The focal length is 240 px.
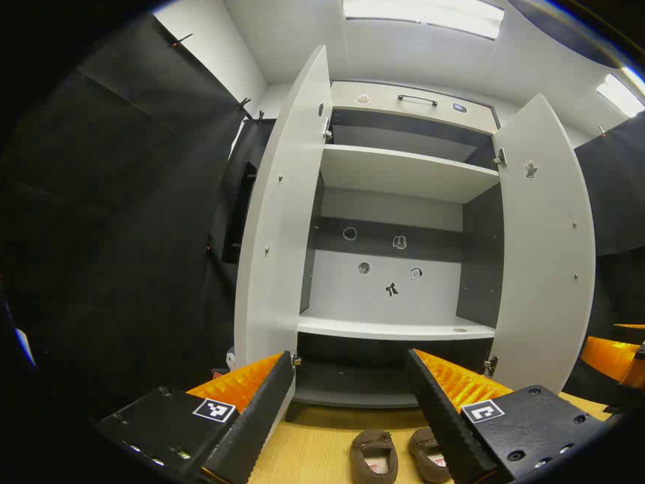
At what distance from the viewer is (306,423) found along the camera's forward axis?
0.386 meters

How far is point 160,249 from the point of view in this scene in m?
0.841

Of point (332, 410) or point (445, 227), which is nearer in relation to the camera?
point (332, 410)

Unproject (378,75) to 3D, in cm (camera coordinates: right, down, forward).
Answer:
(48.2, -195.3, 181.8)

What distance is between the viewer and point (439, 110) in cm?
55.5

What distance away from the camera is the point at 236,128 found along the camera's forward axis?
1.225m

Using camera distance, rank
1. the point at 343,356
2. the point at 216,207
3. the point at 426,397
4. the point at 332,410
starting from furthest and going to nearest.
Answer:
the point at 216,207
the point at 343,356
the point at 332,410
the point at 426,397

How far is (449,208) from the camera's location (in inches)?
28.70

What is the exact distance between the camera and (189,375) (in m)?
0.872

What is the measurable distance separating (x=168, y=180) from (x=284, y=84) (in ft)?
6.646

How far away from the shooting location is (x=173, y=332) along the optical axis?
0.855 metres

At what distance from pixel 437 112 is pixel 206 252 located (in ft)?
3.894

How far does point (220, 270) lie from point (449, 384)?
1.274 meters

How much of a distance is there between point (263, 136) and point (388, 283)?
135.3cm

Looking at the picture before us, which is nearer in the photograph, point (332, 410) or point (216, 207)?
point (332, 410)

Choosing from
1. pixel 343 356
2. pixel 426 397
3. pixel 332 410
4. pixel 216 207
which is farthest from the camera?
pixel 216 207

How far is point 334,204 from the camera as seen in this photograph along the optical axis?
780 mm

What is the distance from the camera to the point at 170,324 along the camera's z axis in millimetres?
851

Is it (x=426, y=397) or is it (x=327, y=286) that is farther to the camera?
(x=327, y=286)

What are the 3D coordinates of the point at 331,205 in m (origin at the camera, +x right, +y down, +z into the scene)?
(0.028, -0.139, 0.781)

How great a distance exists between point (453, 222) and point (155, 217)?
45.08 inches

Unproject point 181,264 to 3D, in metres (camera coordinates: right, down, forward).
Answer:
(-0.654, 0.109, 0.953)

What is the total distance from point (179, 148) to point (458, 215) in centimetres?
119.6
